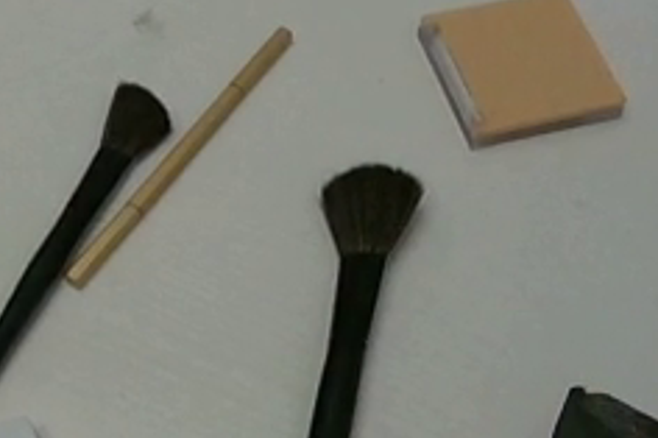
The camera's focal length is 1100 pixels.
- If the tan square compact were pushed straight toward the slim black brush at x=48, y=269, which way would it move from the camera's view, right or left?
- Left.
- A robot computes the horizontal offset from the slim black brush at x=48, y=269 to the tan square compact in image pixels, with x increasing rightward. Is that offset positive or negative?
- Positive.
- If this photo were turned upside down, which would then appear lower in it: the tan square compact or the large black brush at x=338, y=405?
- The tan square compact.
